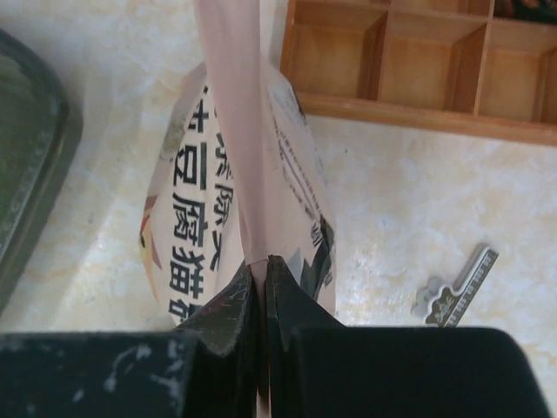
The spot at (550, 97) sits 35.4 cm from the camera.
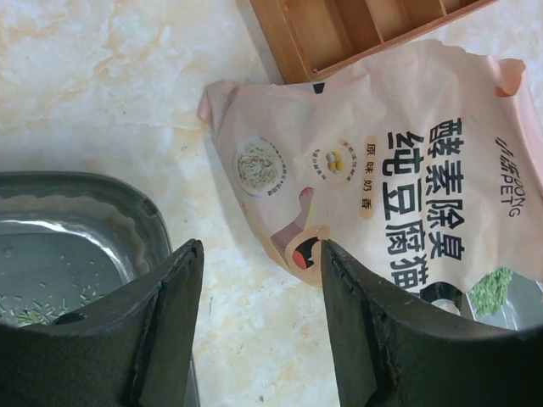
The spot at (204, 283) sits 35.9 cm from the camera.
